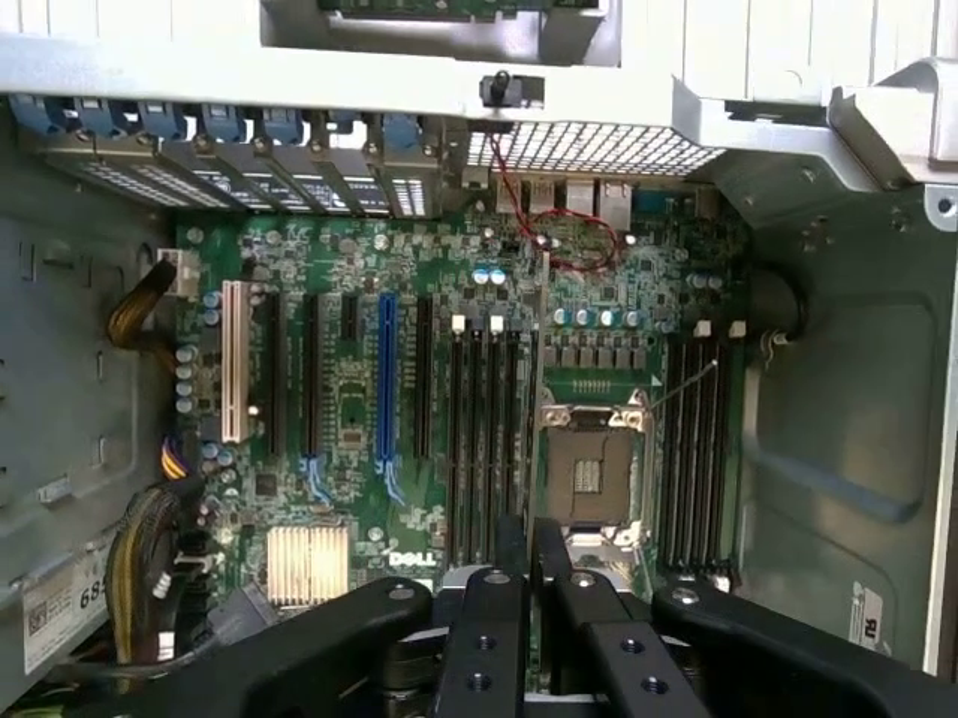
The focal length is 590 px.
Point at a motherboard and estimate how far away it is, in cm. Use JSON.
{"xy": [397, 382], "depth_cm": 33.4}
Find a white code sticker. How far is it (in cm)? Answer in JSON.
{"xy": [68, 599], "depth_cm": 24.9}
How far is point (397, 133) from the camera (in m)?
0.203
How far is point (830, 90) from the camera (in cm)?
20.3
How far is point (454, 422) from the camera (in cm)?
33.6
